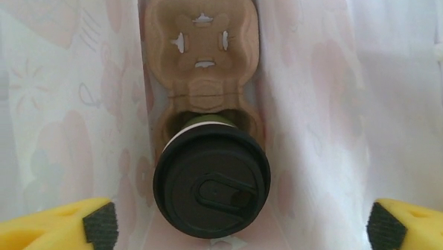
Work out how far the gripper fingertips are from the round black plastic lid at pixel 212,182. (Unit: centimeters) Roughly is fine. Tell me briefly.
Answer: About 11 cm straight-line.
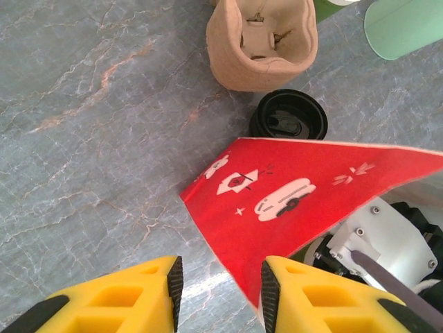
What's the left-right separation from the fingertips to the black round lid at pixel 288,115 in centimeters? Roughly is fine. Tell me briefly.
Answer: Estimate: 9 cm to the right.
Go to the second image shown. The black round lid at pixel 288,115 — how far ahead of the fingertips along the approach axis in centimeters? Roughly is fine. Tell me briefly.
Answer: Around 29 cm to go.
